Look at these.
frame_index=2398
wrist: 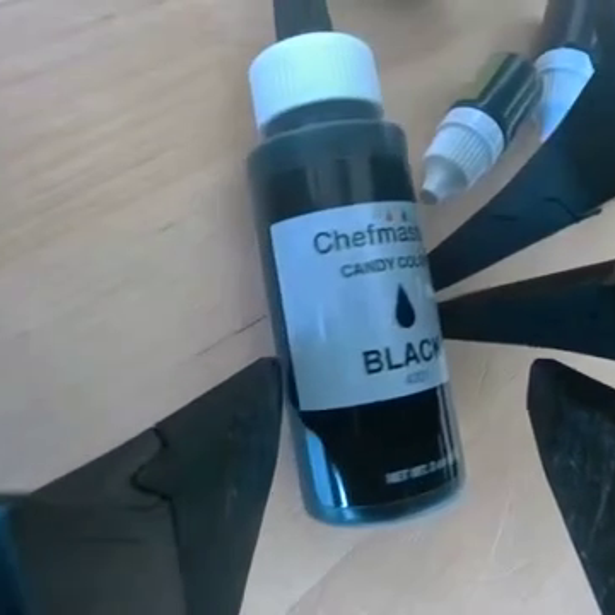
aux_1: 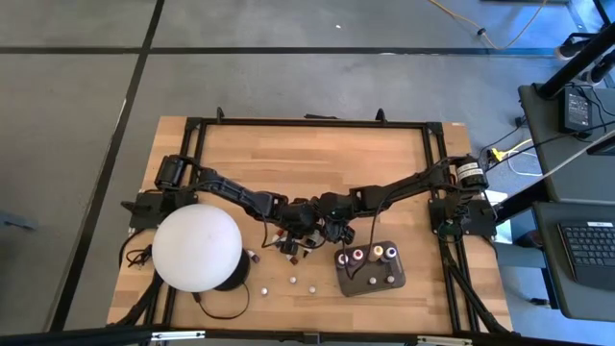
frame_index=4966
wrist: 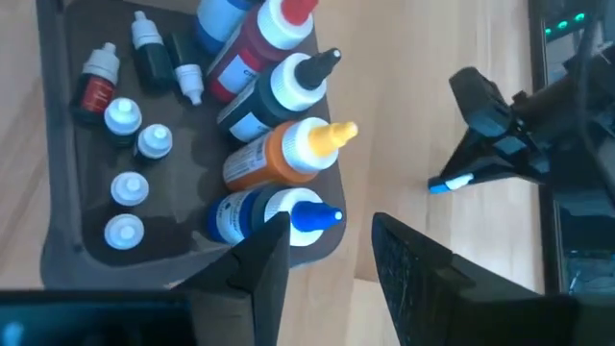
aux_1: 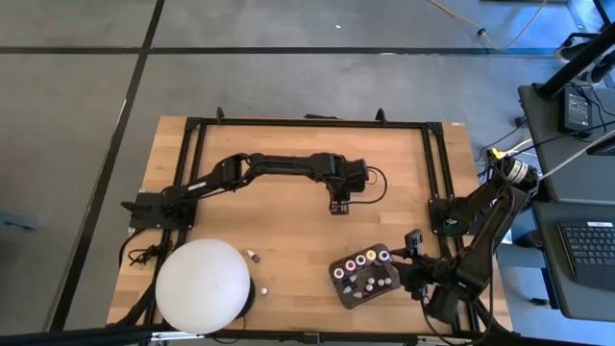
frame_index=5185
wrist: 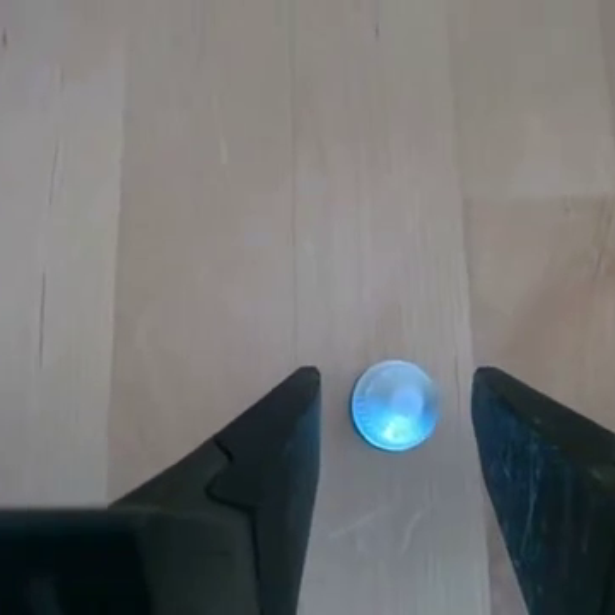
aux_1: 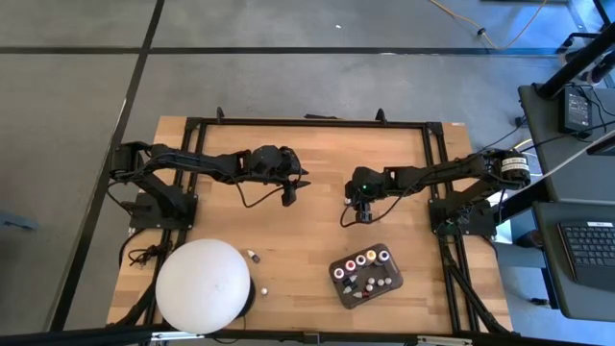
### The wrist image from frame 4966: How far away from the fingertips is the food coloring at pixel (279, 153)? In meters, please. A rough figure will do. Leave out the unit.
0.07

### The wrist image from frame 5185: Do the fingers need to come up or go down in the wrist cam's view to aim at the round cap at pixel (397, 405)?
down

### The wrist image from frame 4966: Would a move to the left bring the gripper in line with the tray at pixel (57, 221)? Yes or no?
Yes

